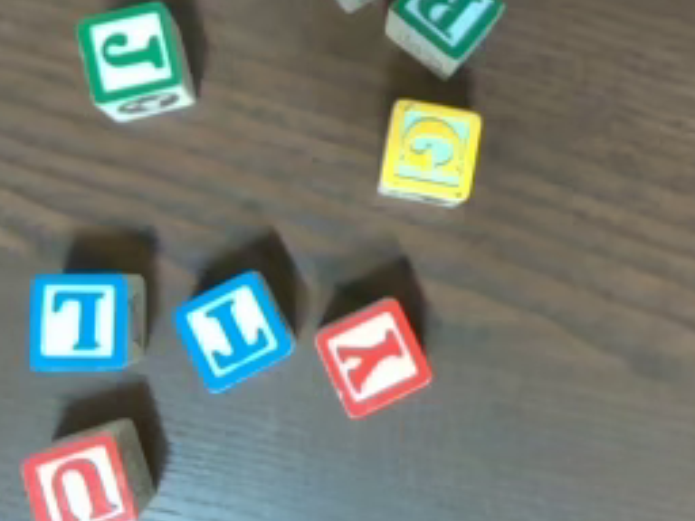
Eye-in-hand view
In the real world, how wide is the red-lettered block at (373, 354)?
3.1 centimetres
